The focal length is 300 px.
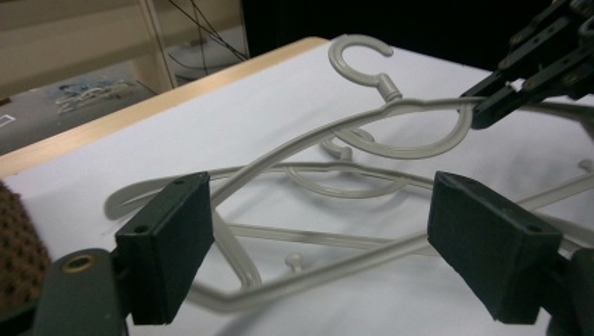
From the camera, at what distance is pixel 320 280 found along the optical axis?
0.224m

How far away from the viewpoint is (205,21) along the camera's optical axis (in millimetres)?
1624

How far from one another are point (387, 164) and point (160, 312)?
0.290 meters

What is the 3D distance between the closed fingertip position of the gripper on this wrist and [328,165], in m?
0.195

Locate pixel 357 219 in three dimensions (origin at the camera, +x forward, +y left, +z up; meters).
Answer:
(0.273, -0.056, -0.046)

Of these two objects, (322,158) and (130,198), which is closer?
(130,198)

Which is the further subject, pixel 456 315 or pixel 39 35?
pixel 39 35

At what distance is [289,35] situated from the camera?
140.9cm

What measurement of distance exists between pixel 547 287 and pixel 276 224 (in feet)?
0.719

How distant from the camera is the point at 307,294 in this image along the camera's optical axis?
22.2cm

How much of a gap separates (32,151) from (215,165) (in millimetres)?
272

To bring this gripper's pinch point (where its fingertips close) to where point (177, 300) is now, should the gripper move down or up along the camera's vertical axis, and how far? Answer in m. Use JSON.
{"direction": "down", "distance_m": 0.026}

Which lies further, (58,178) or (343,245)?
(58,178)

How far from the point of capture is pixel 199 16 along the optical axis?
1588 mm

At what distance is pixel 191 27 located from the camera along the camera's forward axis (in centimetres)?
159.8

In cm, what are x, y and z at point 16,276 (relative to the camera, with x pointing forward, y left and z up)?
(17.9, 16.6, -6.5)

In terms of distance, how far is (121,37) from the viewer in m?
1.428

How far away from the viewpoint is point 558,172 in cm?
30.5

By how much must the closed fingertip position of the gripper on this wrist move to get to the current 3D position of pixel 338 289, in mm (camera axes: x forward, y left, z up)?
(113, -21, -84)

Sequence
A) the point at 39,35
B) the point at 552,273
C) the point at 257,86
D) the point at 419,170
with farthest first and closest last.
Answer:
the point at 39,35, the point at 257,86, the point at 419,170, the point at 552,273

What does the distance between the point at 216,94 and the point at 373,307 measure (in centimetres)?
37.0

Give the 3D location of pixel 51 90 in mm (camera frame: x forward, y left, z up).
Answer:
(1957, 1590, 504)

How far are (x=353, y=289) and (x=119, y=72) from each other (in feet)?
7.712

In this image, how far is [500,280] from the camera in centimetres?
7.1

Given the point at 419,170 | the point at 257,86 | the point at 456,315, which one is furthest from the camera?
the point at 257,86

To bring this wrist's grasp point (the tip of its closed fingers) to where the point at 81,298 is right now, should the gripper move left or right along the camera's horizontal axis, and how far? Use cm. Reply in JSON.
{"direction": "left", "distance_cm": 4.8}
